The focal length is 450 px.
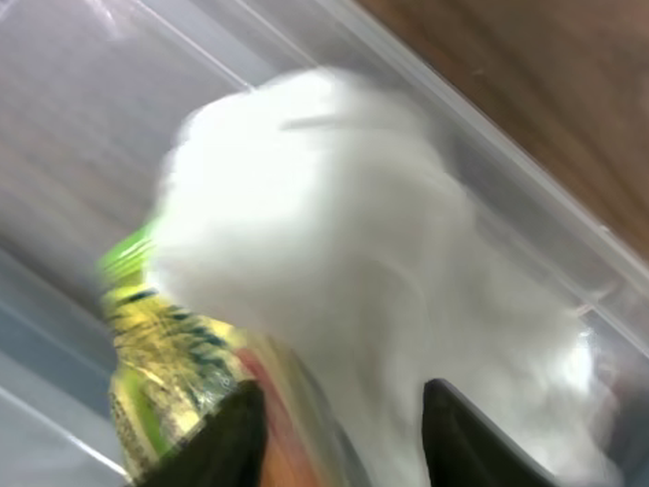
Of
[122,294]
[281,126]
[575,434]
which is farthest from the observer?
[575,434]

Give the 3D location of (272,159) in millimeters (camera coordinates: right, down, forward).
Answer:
(-22, -36, 191)

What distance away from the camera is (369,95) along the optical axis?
0.202 metres

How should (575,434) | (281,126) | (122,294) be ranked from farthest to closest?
1. (575,434)
2. (281,126)
3. (122,294)

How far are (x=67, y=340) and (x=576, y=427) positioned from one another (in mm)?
244

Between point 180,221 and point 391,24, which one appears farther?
point 391,24

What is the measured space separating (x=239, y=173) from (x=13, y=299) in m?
0.109

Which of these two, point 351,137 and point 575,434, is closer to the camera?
point 351,137

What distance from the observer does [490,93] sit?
0.681 ft

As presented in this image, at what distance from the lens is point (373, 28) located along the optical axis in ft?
0.661

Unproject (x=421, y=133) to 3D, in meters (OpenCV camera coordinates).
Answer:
(0.045, -0.051, 0.206)

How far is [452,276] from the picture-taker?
0.209 m

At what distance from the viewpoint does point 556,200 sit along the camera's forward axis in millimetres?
212

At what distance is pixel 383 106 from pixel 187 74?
87mm

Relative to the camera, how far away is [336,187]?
19.1 centimetres

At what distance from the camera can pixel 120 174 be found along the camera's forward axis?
191 millimetres

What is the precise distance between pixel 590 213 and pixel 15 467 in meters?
0.286

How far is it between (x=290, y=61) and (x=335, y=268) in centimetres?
9.2

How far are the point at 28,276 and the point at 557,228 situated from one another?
24.1cm

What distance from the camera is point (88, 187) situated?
19.0 cm

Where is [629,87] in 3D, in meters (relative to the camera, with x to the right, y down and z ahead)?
(0.151, -0.078, 0.214)

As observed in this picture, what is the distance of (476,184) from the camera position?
0.210 m

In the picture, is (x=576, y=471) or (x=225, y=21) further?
(x=576, y=471)
